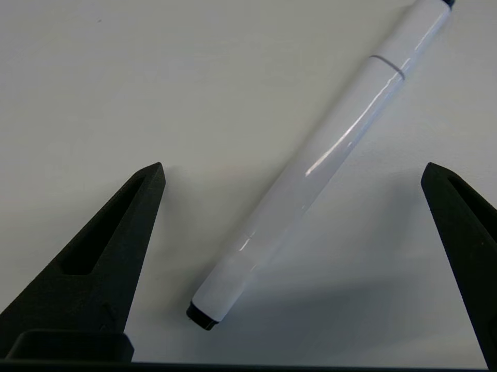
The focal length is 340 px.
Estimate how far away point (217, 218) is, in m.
0.130
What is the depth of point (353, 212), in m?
0.128
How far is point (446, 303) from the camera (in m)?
0.124
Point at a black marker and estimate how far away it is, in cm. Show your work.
Location: (322, 159)
Opposite edges: (303, 145), (337, 170)
Size in the image = sqrt((337 - 303)^2 + (170 - 145)^2) = 42 px
Physical size: about 1.5 cm
Distance from the camera = focal length * physical size / size in the image = 340 * 1.5 / 42 = 12.1 cm
